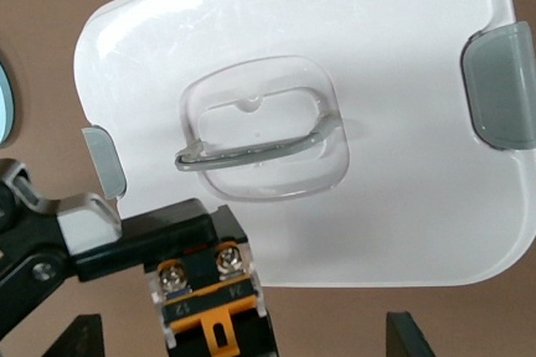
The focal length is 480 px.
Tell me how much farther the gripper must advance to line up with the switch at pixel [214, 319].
~0.060m
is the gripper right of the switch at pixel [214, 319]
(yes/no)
Yes
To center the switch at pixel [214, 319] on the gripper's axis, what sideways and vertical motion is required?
0.018m to the left, 0.029m down
